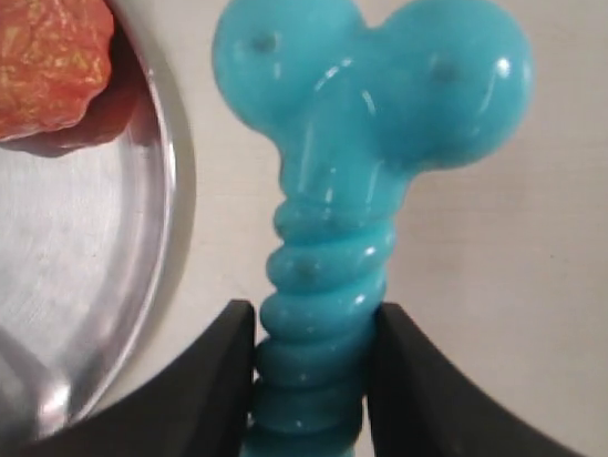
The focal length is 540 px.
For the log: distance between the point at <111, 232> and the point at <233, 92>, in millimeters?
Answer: about 146 mm
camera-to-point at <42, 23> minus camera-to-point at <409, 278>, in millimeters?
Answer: about -49 mm
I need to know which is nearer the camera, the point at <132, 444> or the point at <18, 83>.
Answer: the point at <132, 444>
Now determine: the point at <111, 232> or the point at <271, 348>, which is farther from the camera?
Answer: the point at <111, 232>
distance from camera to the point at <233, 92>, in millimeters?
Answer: about 103 mm
